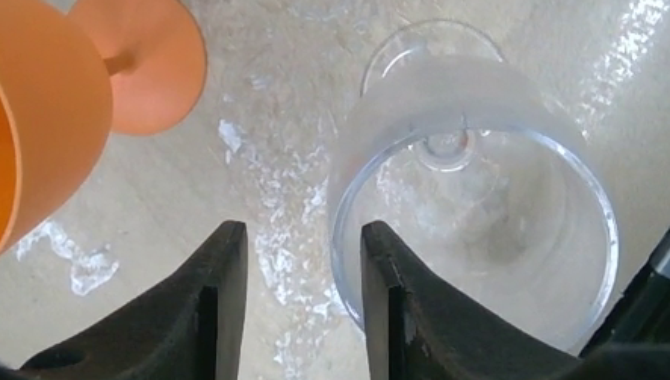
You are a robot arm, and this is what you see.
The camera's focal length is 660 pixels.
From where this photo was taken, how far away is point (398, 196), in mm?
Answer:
320 mm.
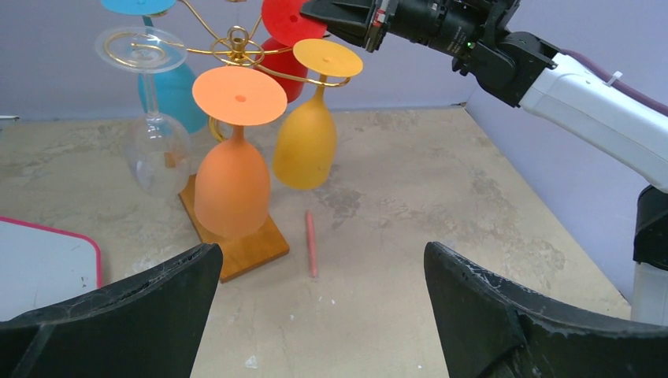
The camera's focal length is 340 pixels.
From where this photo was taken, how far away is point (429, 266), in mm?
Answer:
139 mm.
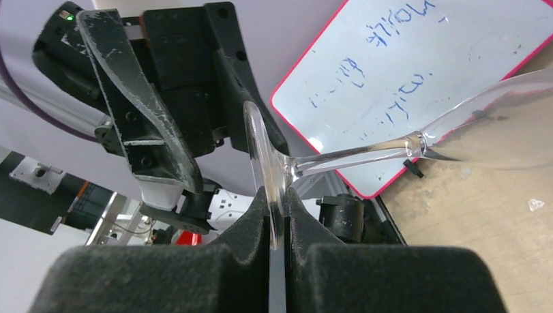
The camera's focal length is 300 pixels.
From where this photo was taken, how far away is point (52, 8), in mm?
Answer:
517 mm.
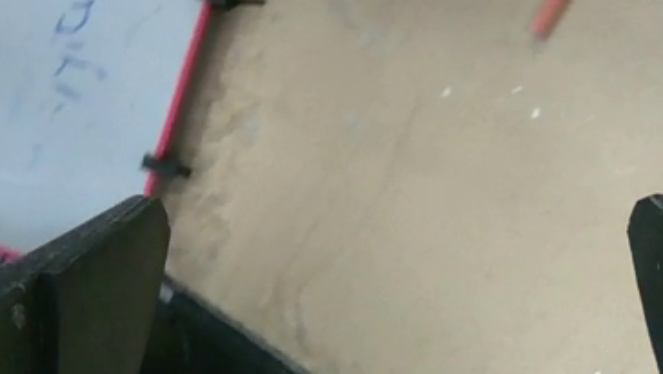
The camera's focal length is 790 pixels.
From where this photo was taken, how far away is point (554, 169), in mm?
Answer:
485 mm.
